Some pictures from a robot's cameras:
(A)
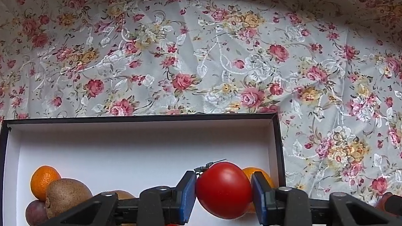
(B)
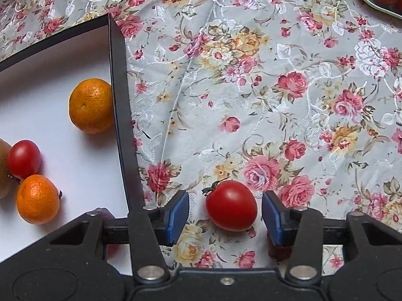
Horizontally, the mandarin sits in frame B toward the left.
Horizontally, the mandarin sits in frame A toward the left.
